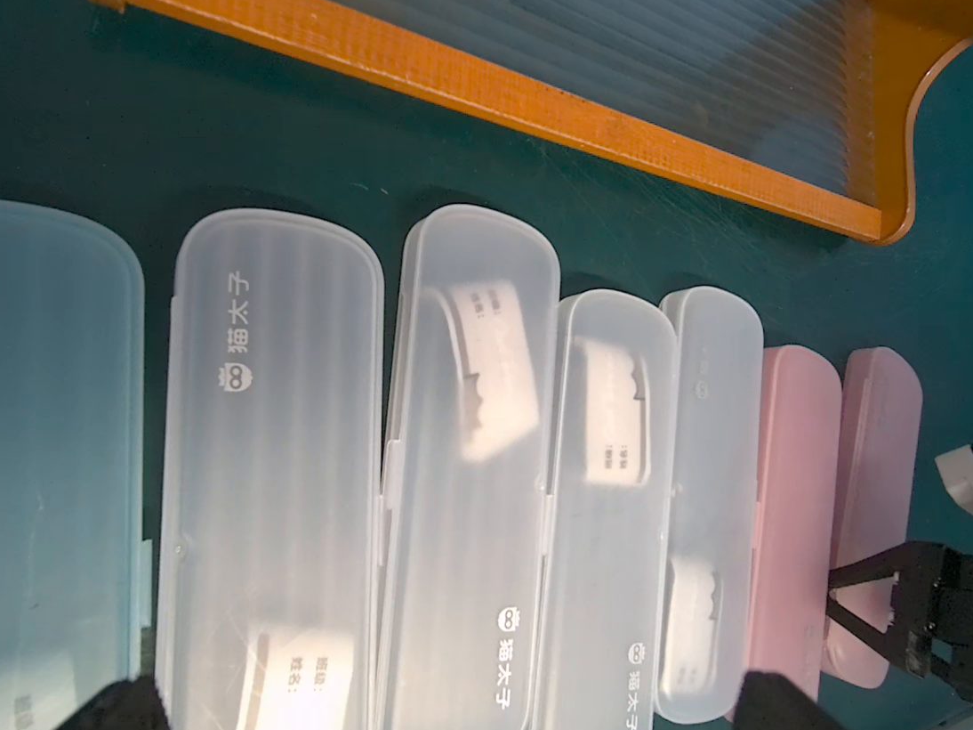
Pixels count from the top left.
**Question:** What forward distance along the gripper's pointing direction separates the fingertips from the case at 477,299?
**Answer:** 168 millimetres

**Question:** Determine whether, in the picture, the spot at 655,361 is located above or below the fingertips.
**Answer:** above

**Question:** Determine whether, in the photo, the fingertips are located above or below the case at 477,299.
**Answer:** below

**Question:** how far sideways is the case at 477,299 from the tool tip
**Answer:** right by 10 millimetres

